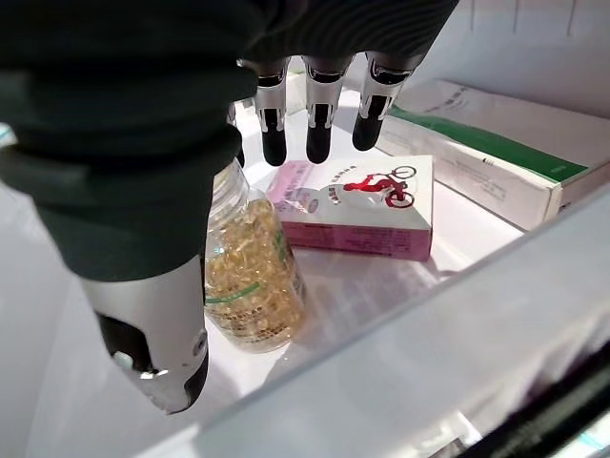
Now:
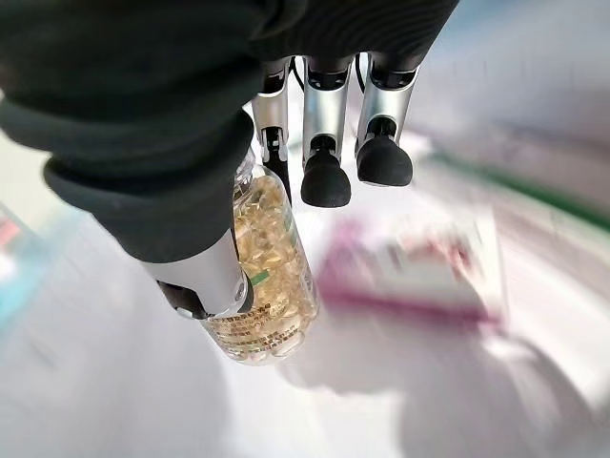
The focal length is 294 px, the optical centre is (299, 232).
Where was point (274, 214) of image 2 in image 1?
moved
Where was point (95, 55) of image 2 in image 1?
on the gripper
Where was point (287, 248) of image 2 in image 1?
moved
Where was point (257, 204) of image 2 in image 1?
moved
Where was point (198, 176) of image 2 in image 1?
on the gripper
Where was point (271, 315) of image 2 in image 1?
moved
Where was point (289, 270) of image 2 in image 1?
moved
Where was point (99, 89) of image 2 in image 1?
on the gripper
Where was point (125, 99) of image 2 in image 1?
on the gripper
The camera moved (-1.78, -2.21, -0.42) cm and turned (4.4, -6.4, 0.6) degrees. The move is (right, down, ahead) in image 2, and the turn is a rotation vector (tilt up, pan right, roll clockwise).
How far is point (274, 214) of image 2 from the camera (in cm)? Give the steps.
Same point in image 1: it moved, so can't triangulate
Depth by eye ≈ 9.8 cm
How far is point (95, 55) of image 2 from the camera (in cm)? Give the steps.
Same point in image 1: it moves with the camera, so can't triangulate
Depth by eye ≈ 3.5 cm
